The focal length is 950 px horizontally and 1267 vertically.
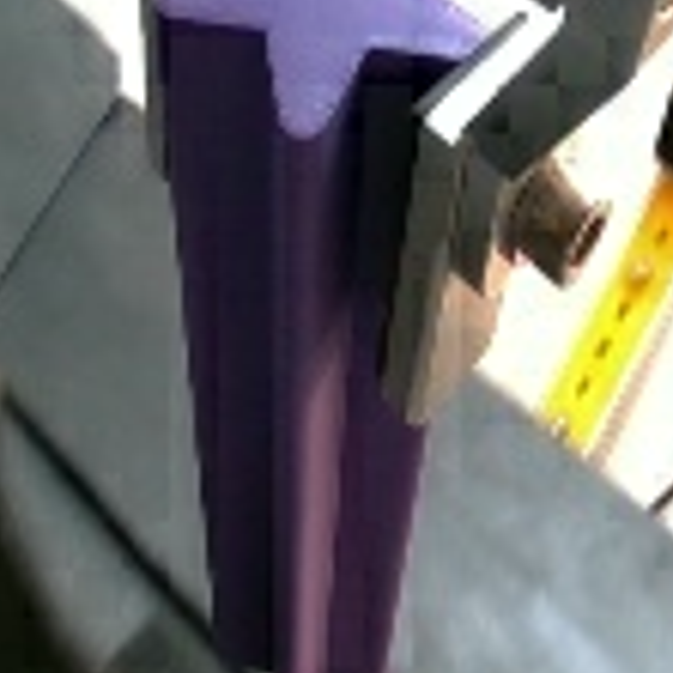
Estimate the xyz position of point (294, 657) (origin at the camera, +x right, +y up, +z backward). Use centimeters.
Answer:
(-0.7, -3.7, -14.4)

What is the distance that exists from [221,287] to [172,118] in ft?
0.059

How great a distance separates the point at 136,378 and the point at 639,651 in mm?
264

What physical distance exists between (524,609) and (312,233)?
345mm

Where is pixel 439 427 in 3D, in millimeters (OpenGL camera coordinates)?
(52, -36, -498)

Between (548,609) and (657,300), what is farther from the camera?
(657,300)

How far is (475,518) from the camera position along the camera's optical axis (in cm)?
46.2

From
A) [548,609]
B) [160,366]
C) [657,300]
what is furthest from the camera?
[657,300]

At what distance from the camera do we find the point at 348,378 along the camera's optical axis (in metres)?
0.136

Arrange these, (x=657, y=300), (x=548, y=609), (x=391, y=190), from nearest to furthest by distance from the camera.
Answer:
(x=391, y=190), (x=548, y=609), (x=657, y=300)

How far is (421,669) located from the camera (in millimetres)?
405

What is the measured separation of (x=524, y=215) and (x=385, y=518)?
1.99 inches

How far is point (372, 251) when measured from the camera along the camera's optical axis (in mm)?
125

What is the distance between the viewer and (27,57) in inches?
22.82

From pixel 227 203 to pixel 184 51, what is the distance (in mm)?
15

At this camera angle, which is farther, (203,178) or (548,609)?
(548,609)

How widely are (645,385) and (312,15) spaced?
512 millimetres

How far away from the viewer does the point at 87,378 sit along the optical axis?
493 millimetres

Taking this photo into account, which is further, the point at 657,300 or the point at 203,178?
the point at 657,300

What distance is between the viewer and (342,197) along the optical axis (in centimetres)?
11.8

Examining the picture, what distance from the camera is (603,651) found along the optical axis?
1.383 feet

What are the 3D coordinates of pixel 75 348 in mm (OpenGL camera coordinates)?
(-142, -5, -506)

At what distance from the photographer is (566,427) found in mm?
562
